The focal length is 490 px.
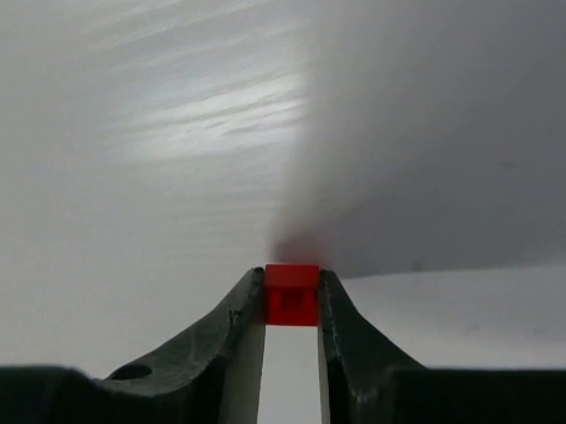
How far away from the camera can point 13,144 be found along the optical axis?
15.1cm

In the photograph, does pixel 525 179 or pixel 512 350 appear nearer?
pixel 525 179

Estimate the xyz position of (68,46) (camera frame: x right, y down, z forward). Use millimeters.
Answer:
(-54, -42, 125)

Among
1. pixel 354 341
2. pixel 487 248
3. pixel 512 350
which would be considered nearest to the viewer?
pixel 354 341

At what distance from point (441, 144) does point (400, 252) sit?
0.037 m

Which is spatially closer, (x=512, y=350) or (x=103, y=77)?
(x=103, y=77)

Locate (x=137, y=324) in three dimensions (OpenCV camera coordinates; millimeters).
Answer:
(-57, 44, 194)

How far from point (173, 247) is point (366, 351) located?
0.094m

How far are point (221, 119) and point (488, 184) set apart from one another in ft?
0.228

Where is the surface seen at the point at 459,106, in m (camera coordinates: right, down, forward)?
(0.040, -0.024, 0.108)

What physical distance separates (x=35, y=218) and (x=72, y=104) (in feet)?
0.176

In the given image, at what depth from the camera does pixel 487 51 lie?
0.327 ft

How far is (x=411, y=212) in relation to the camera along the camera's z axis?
0.425ft

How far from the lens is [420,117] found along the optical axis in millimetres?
113

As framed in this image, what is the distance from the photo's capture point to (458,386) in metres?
0.032

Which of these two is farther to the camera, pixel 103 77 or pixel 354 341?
pixel 103 77

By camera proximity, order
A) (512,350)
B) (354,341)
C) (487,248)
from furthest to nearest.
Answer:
1. (512,350)
2. (487,248)
3. (354,341)

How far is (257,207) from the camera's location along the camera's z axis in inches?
5.59

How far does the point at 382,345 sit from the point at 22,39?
0.116 metres

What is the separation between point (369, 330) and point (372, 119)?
0.167 feet

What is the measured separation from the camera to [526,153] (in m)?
0.111

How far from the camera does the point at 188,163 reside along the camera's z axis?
0.138 metres

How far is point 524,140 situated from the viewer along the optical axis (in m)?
0.109
